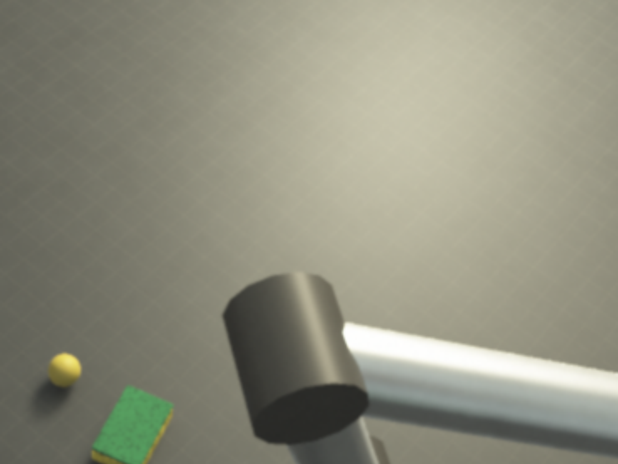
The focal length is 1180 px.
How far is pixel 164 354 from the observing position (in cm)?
149.9

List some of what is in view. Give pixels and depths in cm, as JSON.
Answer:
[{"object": "sponge", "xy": [133, 431], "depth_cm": 139.4}, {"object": "ball", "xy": [64, 371], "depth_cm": 142.1}]

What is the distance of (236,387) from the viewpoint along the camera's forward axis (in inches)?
58.45

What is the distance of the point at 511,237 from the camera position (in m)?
1.703

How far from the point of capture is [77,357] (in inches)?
58.16

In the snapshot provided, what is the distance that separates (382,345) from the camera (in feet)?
3.263
